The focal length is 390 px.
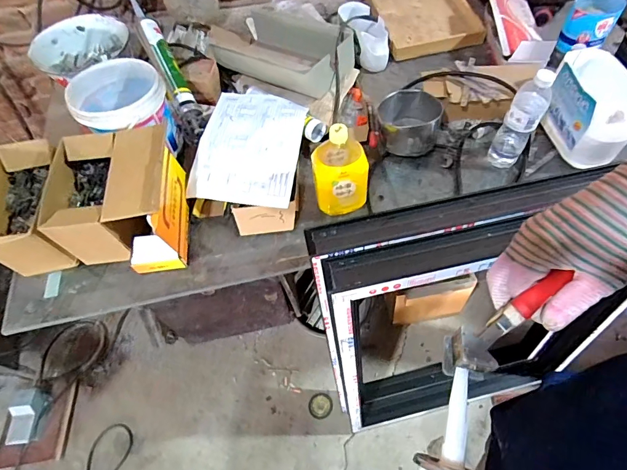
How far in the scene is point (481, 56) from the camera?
1.04 metres

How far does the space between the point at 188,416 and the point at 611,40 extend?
174.7cm

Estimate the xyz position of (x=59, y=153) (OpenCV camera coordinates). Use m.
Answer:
(-0.471, -0.153, 0.772)

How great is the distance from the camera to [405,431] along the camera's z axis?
49.65 inches

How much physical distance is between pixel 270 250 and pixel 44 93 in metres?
1.18

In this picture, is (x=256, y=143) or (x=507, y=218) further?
(x=256, y=143)

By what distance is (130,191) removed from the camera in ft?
2.34

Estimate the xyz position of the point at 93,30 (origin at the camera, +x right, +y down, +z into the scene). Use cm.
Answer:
(-57.9, -54.3, 108.6)

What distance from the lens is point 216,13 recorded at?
3.773 ft

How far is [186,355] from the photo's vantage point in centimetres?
152.1

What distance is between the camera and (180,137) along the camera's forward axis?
89.5cm

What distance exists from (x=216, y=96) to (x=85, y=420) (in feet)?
3.91

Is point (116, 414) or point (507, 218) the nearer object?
point (507, 218)

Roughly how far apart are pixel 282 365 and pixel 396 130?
103.5 cm

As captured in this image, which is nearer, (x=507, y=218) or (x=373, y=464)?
(x=507, y=218)

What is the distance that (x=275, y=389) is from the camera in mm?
1409

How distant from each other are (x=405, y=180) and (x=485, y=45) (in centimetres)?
49.8

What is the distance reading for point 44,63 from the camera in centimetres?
105.3

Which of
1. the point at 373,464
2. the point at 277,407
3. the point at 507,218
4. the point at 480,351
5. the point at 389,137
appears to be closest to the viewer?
the point at 480,351

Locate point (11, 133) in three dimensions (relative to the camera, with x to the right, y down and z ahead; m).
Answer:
(-1.079, -0.365, 1.498)

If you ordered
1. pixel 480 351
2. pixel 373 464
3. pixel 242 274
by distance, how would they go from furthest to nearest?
pixel 373 464 → pixel 242 274 → pixel 480 351

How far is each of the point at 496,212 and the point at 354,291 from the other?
0.29 meters

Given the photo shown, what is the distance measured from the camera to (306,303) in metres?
1.54
